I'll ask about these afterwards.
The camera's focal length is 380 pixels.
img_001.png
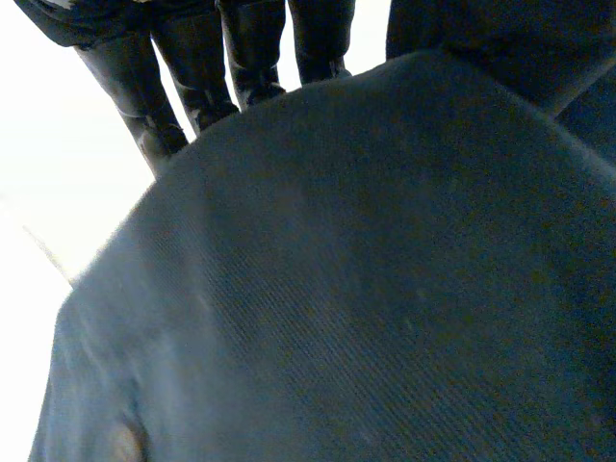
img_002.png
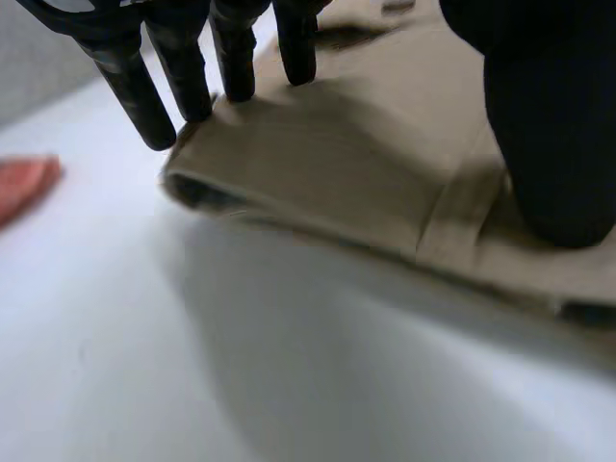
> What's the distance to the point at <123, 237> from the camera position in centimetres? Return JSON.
{"estimate_cm": 21.1}
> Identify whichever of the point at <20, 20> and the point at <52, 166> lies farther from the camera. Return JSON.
{"estimate": "point at <20, 20>"}
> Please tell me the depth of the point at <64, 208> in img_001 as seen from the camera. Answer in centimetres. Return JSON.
{"estimate_cm": 47.4}
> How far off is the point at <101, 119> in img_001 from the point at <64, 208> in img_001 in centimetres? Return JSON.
{"estimate_cm": 12.2}
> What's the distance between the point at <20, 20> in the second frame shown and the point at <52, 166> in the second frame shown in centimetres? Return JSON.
{"estimate_cm": 34.6}
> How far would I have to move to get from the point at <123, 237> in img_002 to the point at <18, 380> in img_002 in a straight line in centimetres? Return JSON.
{"estimate_cm": 8.2}
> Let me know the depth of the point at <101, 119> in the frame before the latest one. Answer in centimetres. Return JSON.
{"estimate_cm": 46.1}
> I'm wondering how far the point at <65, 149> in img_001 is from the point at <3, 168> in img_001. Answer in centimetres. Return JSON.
{"estimate_cm": 7.6}
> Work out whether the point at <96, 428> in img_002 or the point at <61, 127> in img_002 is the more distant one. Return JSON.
{"estimate": "point at <61, 127> in img_002"}
